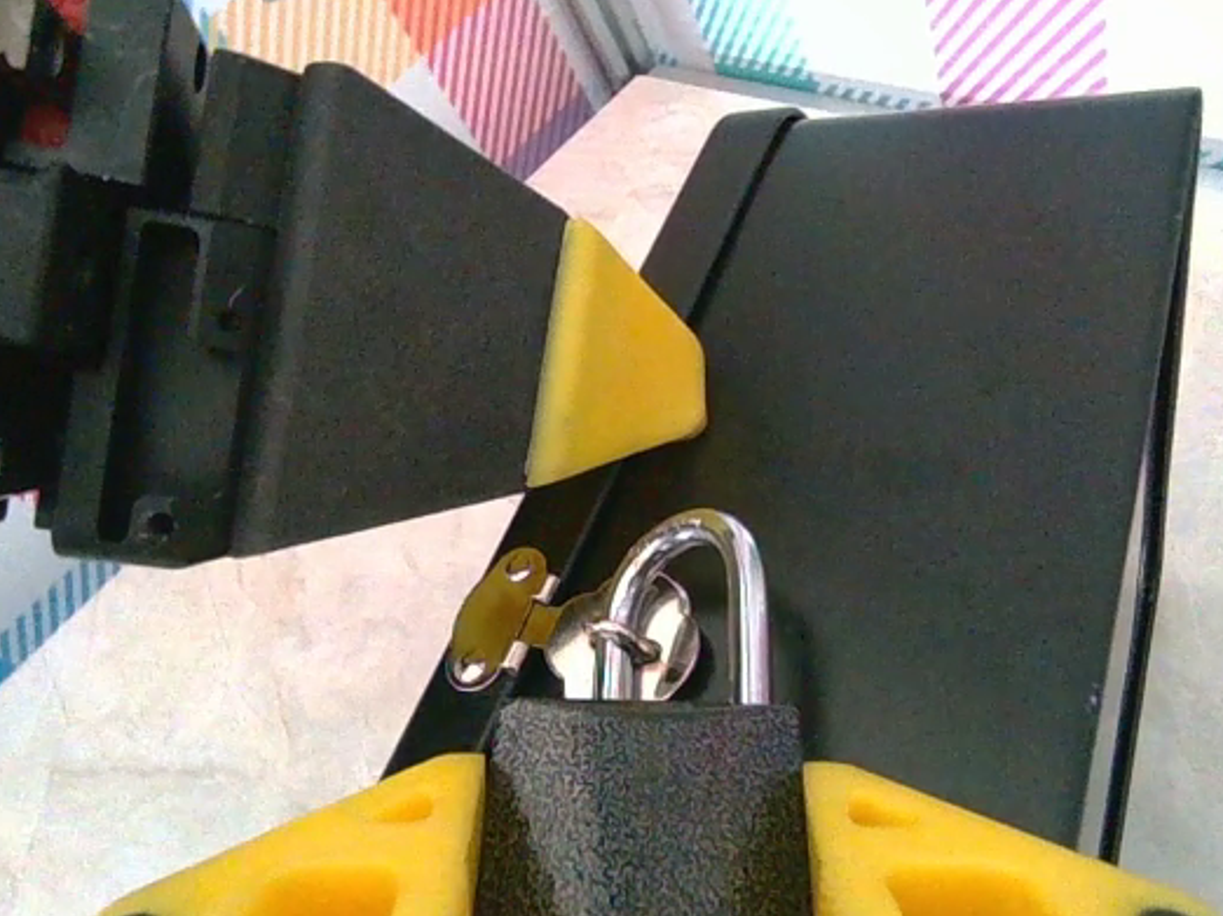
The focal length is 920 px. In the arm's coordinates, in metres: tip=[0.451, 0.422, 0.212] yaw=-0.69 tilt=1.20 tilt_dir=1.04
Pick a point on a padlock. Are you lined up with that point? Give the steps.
Padlock: pixel (636, 842)
Going straight down, the gripper lands at: (643, 816)
Offset right in the picture ≈ 0.004 m
Offset up in the picture ≈ -0.006 m
Picture right, in the arm's axes = (cos(yaw), sin(yaw)) = (cos(-0.69), sin(-0.69)) = (0.771, -0.637)
Picture up, in the arm's axes = (-sin(yaw), cos(yaw)) = (0.637, 0.771)
Move = offset right × picture right + offset up × picture up = 0.004 × (0.771, -0.637) + (-0.006) × (0.637, 0.771) = (-0.001, -0.007) m
New position = tip + move = (0.451, 0.422) + (-0.001, -0.007) = (0.450, 0.415) m
Distance to move = √((-0.001)² + (-0.007)²) = 0.007 m
Lined up (within 0.02 m)? 0.007 < 0.02, so yes
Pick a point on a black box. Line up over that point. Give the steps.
Black box: pixel (947, 420)
Going straight down, the gripper lands at: (643, 816)
Offset right in the picture ≈ 0.040 m
Offset up in the picture ≈ 0.052 m
Picture right, in the arm's axes = (cos(yaw), sin(yaw)) = (cos(-0.69), sin(-0.69)) = (0.771, -0.637)
Picture up, in the arm's axes = (-sin(yaw), cos(yaw)) = (0.637, 0.771)
Move = offset right × picture right + offset up × picture up = 0.040 × (0.771, -0.637) + 0.052 × (0.637, 0.771) = (0.064, 0.015) m
New position = tip + move = (0.451, 0.422) + (0.064, 0.015) = (0.515, 0.437) m
Distance to move = √(0.064² + 0.015²) = 0.066 m
Lined up already (within 0.02 m)? 0.066 ≥ 0.02, so no
